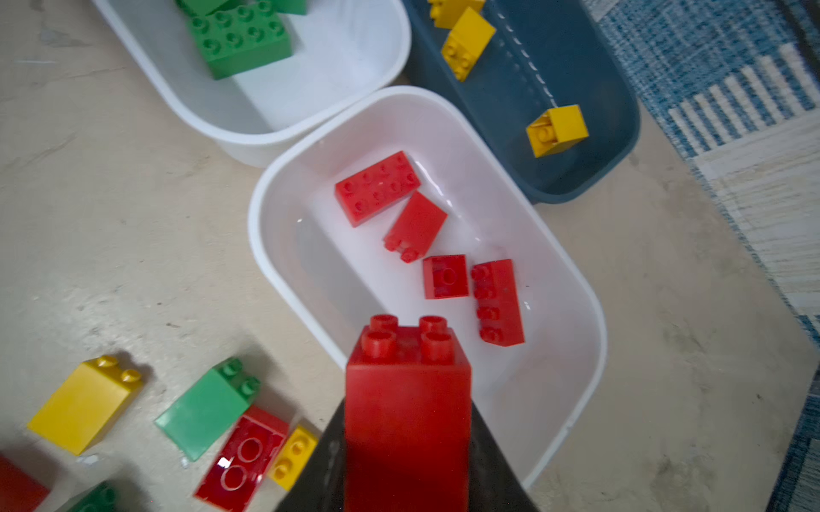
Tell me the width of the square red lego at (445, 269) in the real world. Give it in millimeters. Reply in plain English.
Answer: Best guess: 36 millimeters.
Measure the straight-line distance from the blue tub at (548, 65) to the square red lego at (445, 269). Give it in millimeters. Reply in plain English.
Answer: They're about 234 millimeters apart.
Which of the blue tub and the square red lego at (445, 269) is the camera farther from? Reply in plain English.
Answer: the blue tub
